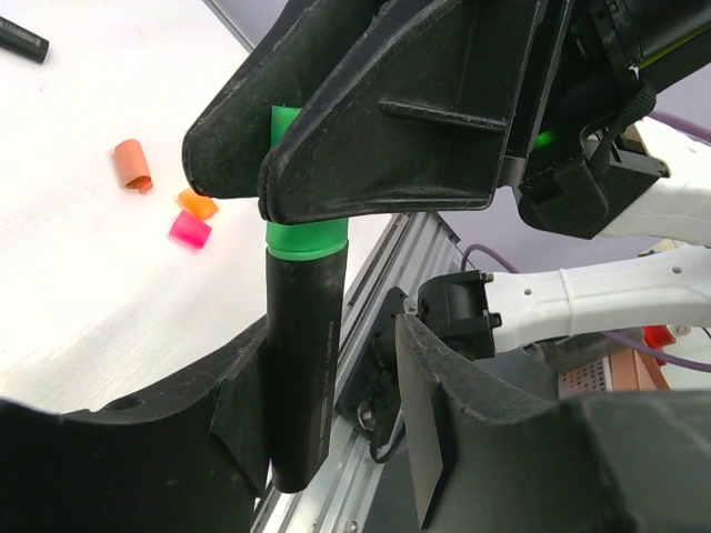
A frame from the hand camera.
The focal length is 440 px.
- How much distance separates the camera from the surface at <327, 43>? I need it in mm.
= 108
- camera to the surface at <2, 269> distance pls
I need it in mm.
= 288
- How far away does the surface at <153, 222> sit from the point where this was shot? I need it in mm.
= 379
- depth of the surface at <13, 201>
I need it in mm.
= 310
